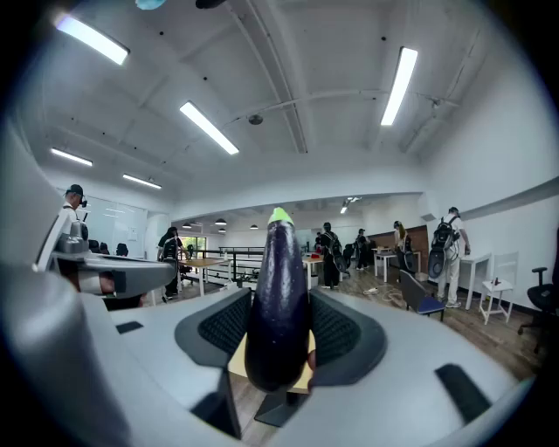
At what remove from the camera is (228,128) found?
2.335 metres

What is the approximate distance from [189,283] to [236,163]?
12.256 feet

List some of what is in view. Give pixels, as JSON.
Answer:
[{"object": "eggplant", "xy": [280, 306]}]

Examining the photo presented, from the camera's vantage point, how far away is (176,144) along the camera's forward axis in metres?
2.496

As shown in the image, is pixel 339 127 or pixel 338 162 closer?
pixel 339 127

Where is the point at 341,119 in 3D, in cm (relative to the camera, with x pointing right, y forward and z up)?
(114.9, 201.6, 202.8)

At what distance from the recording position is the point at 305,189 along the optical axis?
111.38 inches

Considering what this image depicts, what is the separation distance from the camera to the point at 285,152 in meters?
3.128

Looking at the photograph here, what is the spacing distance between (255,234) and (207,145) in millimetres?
3585

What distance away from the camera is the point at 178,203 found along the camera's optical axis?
4276 mm

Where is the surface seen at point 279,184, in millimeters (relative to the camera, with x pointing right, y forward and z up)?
(-29, 3042, 945)

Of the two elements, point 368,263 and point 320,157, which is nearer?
point 320,157

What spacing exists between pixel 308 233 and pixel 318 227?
481 millimetres

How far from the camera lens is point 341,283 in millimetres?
3210

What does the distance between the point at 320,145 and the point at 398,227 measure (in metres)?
2.706

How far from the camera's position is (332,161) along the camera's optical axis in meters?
2.726

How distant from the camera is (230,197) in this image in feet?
11.312

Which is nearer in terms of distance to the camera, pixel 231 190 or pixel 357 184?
pixel 357 184
